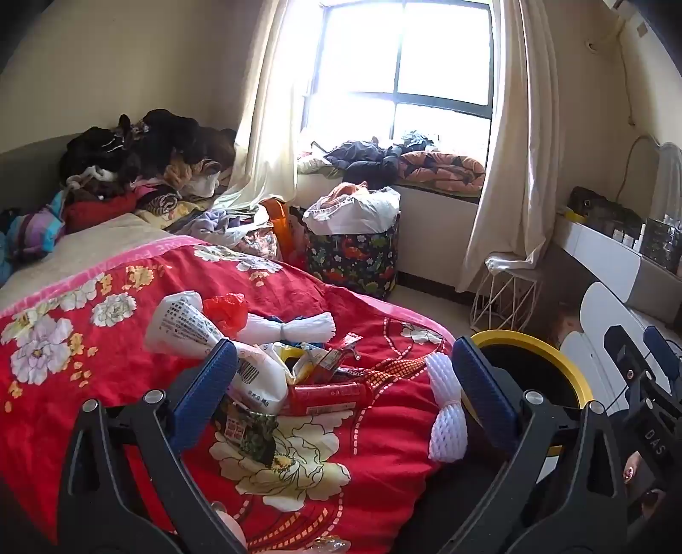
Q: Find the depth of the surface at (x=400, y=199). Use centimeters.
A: 152.8 centimeters.
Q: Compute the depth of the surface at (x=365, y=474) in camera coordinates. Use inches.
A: 7.3 inches.
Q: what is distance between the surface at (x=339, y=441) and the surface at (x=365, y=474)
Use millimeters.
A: 47 millimeters.
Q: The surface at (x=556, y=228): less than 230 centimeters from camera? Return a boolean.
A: True
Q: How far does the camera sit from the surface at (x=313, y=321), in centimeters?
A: 32.8 centimeters.
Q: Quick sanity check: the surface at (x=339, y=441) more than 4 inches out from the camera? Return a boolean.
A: True
